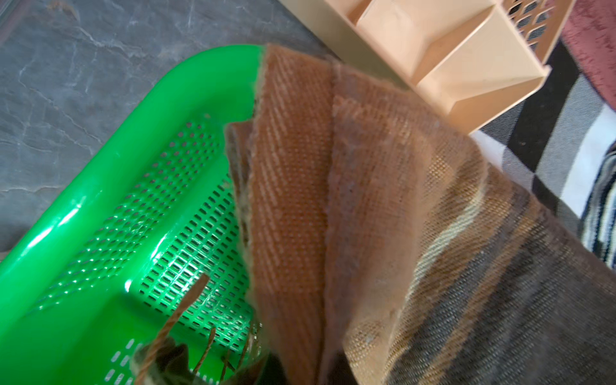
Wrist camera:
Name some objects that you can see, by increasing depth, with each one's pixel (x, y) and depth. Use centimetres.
- green plastic basket: [96, 278], 15.5 cm
- beige plastic organizer: [472, 61], 22.1 cm

